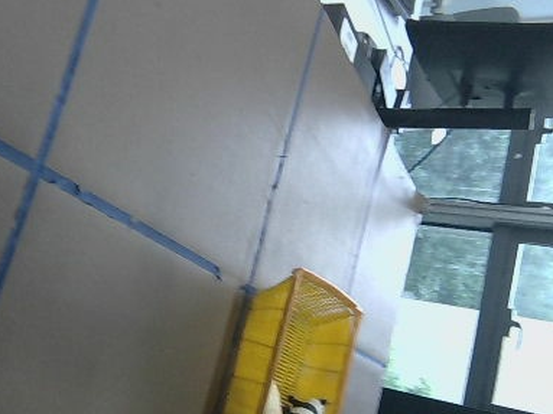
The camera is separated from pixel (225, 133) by 28 in.
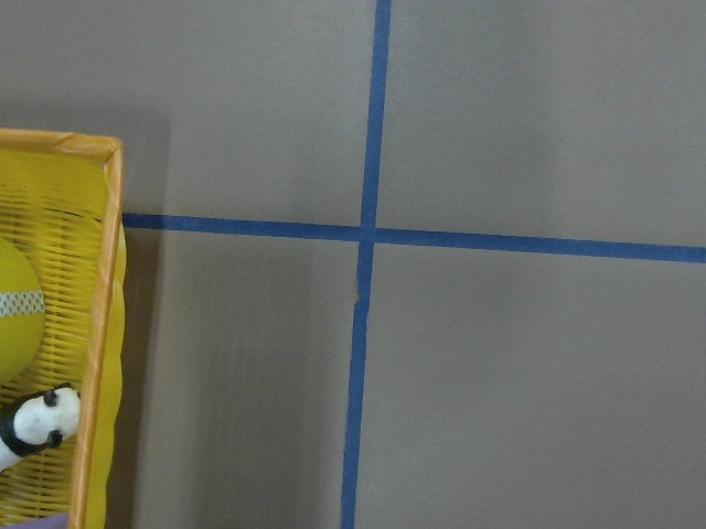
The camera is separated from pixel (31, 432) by 12 in.
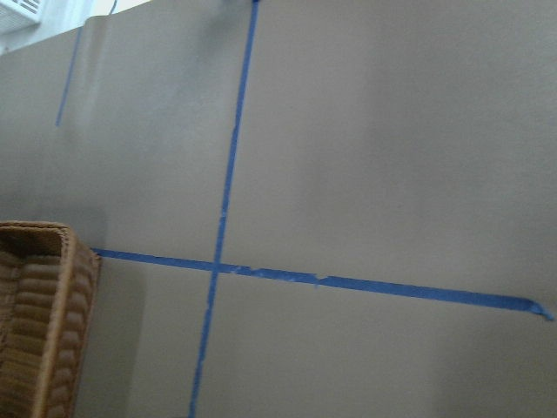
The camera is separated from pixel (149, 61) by 24 in.
